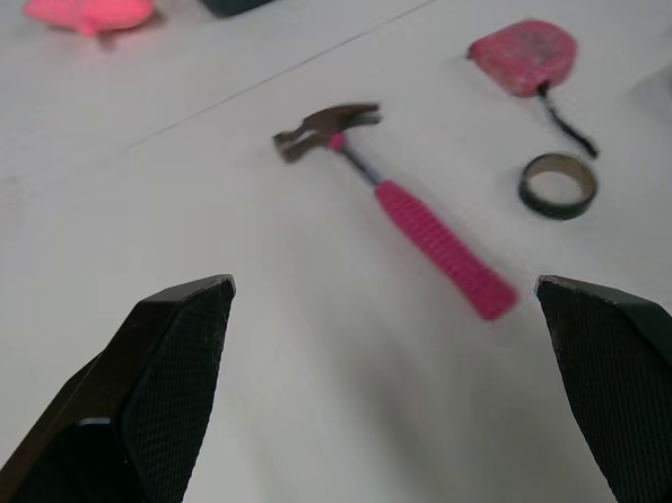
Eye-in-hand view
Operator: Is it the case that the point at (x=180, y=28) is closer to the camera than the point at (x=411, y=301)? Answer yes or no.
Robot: no
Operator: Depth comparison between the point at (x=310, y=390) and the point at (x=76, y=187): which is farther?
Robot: the point at (x=76, y=187)
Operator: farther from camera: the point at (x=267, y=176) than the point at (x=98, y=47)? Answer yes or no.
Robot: no
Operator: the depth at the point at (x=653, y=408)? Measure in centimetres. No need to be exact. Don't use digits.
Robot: six centimetres
